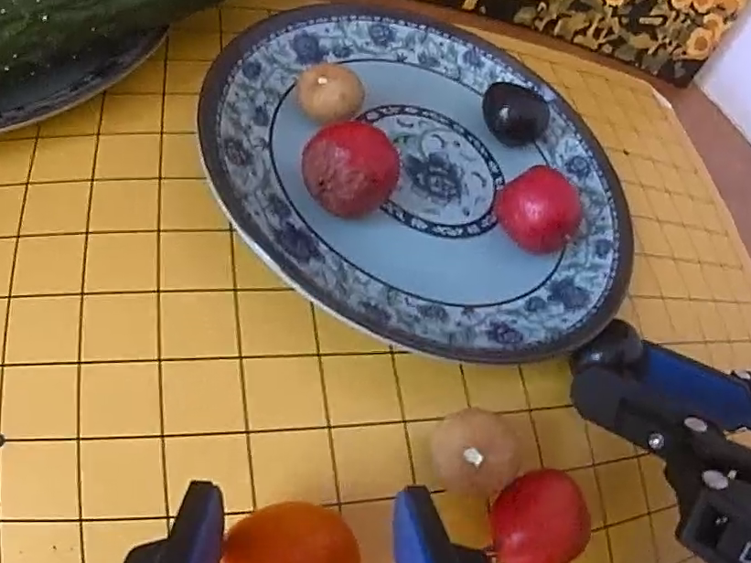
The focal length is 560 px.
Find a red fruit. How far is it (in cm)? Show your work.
Location: (350, 162)
Edge pixels: (316, 132), (385, 201)
Size in the image = sqrt((385 - 316)^2 + (201 - 132)^2) = 98 px
True size: about 3.0 cm
Depth = focal length * true size / size in the image = 560 * 3.0 / 98 = 17.1 cm
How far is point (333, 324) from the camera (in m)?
0.173
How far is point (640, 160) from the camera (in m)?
0.257
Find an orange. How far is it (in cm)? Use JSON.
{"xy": [289, 562], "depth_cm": 11.7}
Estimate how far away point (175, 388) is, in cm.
15.5
